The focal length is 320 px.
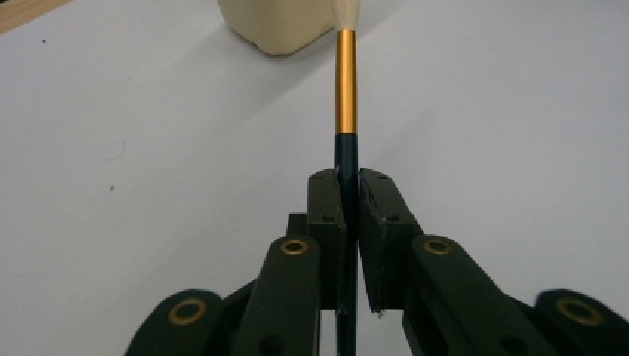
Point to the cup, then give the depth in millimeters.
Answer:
(278, 25), 213 millimeters

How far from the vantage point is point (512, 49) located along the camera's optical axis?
0.238m

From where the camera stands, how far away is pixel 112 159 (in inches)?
8.11

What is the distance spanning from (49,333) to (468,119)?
262 millimetres

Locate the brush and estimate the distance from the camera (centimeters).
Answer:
(344, 82), 9.1 centimeters

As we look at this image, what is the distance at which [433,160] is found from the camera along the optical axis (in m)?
0.195

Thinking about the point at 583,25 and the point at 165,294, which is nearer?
the point at 165,294

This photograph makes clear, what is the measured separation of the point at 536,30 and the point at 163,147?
0.946ft

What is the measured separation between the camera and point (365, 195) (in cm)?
8.8

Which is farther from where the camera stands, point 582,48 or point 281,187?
point 582,48

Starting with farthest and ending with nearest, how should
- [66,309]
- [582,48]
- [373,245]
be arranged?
[582,48]
[66,309]
[373,245]

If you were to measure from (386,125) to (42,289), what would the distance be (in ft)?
0.706

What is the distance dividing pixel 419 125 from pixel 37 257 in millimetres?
236

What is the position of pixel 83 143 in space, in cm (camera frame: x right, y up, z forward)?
(-15.5, 2.3, 21.4)

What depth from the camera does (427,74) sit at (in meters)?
0.229

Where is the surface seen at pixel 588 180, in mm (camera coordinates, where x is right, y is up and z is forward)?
(157, -1, 184)

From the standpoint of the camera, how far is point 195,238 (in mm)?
178

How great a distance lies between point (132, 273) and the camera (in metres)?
0.170

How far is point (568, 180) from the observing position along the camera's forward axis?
184 mm
